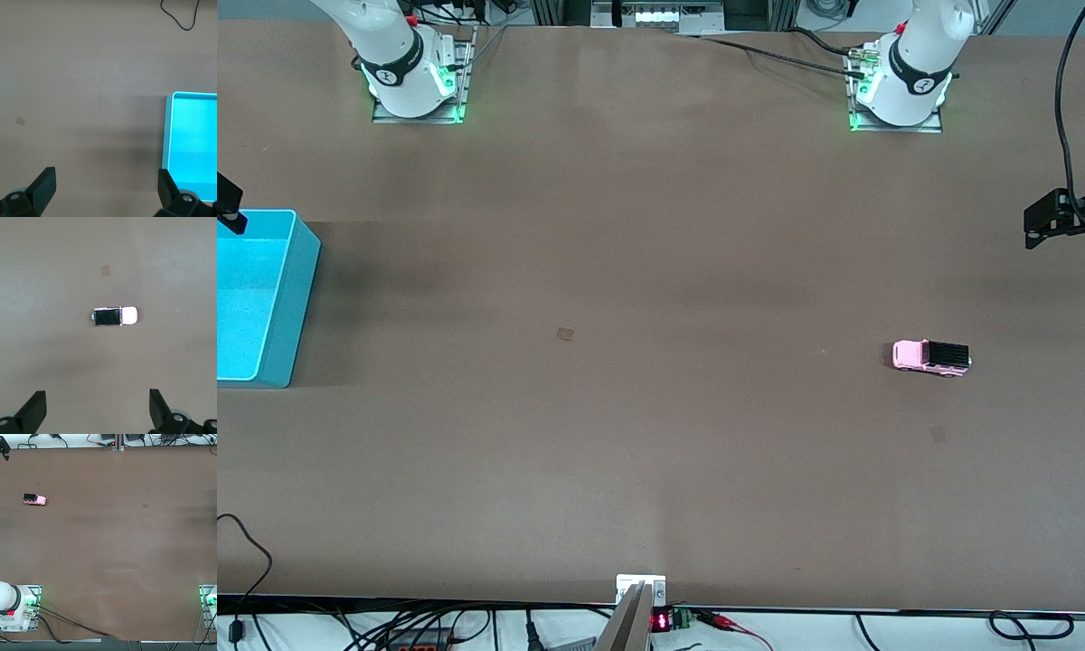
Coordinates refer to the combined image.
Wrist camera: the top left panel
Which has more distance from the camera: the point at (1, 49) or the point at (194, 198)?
the point at (1, 49)
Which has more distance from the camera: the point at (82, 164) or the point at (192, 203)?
the point at (82, 164)
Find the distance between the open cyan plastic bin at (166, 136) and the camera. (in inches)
approx. 21.3 inches
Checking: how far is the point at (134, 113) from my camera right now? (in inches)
approx. 23.3 inches
